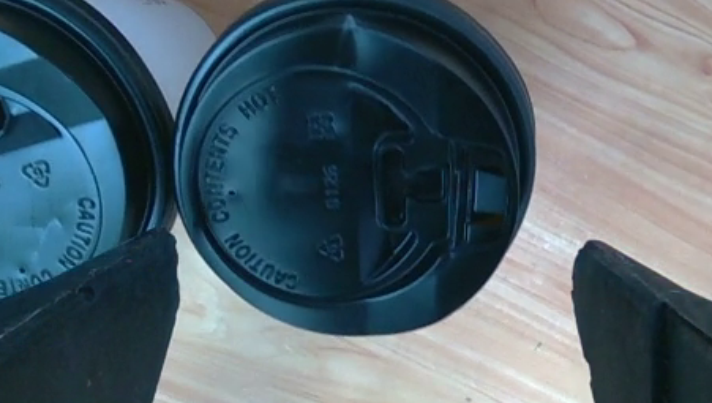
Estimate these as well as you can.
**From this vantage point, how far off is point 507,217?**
About 156 mm

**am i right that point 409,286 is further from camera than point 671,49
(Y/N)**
N

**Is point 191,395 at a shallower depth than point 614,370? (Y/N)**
N

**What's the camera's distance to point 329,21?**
About 142 mm

